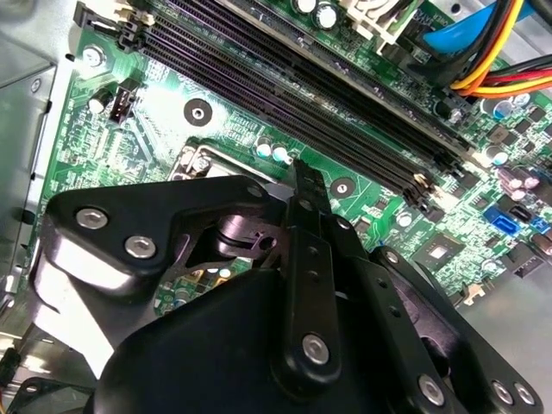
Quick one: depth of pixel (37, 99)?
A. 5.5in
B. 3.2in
A
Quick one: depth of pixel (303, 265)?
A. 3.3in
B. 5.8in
A
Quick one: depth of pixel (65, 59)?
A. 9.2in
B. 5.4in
B
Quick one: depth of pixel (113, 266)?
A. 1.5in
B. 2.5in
B
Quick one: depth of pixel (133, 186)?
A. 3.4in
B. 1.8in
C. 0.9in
A
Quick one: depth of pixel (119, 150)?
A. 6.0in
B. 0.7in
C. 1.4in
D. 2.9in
A
